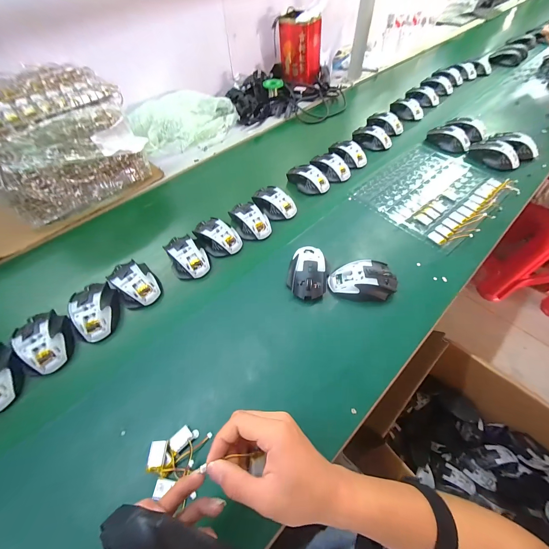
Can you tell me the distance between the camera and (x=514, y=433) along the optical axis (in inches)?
30.55

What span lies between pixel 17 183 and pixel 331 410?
0.706 metres

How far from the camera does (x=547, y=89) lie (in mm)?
890

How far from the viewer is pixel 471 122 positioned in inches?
27.55

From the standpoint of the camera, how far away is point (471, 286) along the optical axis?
1.279m

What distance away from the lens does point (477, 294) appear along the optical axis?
4.076ft

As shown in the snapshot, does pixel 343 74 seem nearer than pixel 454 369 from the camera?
No

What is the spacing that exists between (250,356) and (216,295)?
13.1 centimetres

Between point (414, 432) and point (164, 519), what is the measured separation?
0.920 meters

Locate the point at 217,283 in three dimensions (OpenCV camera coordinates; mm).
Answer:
(-110, 17, 487)

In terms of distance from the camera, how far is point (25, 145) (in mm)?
452

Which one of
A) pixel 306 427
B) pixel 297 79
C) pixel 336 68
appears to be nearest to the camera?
pixel 306 427

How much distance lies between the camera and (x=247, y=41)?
35.36 inches

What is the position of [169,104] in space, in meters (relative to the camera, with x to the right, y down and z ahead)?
(-0.325, -0.524, 0.776)

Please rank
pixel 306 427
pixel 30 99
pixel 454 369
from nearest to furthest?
pixel 306 427 < pixel 30 99 < pixel 454 369

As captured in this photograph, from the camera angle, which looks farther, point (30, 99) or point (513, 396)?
point (513, 396)

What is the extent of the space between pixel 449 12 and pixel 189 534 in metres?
2.393

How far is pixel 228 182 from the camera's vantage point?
4.115 feet

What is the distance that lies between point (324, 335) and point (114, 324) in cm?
37.7

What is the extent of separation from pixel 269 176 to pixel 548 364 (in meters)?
1.577

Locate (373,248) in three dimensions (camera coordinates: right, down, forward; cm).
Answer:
(20.2, -5.3, 51.6)

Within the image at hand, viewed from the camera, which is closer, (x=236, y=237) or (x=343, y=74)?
(x=236, y=237)

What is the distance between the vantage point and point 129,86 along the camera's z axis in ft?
2.764
